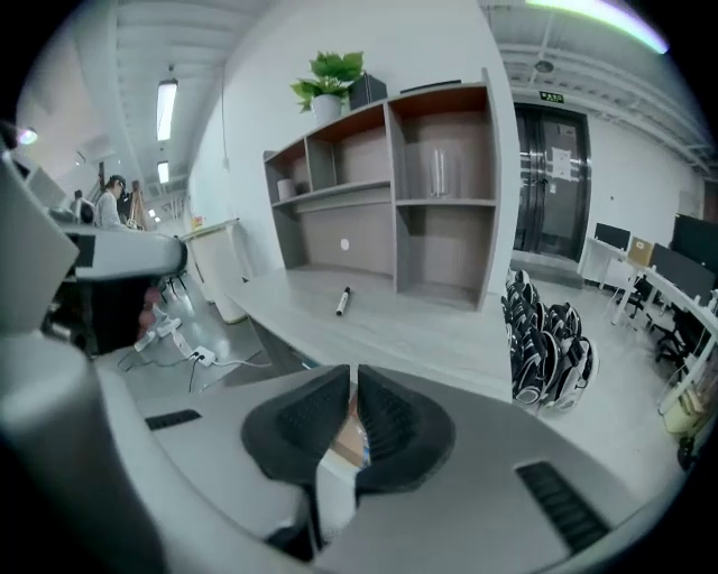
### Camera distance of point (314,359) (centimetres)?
About 32.1 centimetres.

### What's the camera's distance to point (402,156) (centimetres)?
Around 40.3 centimetres.

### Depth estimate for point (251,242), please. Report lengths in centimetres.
Its depth is about 135.3 centimetres.

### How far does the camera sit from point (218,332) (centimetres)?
108.5 centimetres, roughly.

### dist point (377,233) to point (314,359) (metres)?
Around 0.491 metres.

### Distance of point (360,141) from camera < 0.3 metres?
no

